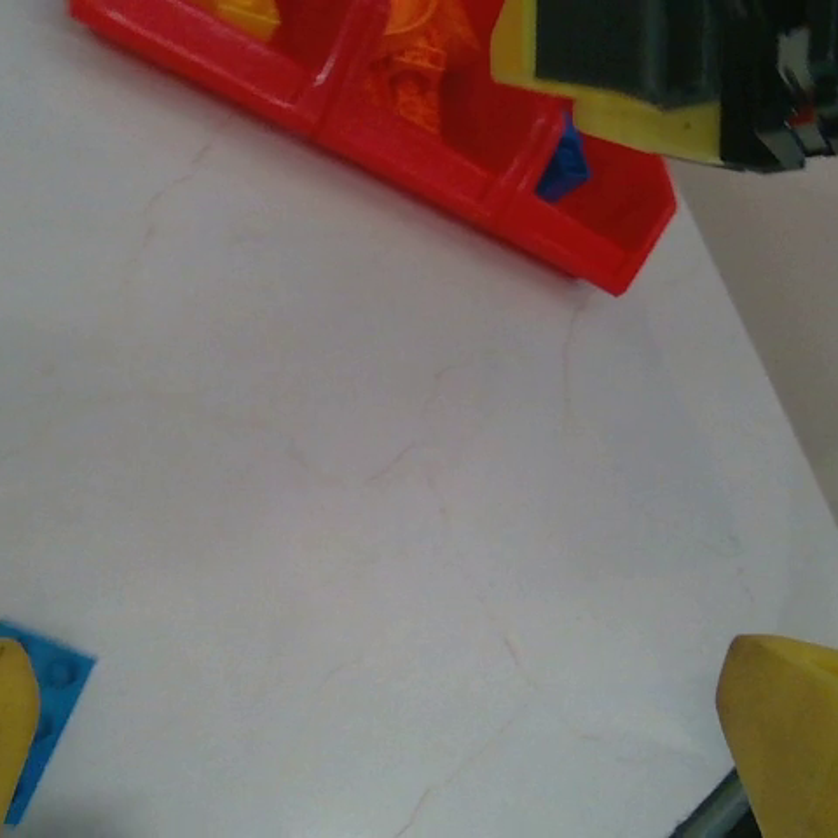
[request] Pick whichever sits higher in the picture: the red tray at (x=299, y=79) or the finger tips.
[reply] the red tray at (x=299, y=79)
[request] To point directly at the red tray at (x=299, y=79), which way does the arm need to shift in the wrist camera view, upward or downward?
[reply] up
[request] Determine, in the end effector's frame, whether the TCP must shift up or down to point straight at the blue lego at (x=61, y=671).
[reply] down
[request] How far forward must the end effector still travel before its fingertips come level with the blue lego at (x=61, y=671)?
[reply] approximately 8.1 centimeters
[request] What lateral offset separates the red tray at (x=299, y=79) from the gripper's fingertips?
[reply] left: 3.5 centimeters
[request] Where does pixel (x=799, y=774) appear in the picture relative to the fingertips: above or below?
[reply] below
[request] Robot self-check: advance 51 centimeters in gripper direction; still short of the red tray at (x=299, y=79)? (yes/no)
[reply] no
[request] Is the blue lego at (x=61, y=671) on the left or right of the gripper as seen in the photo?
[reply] left
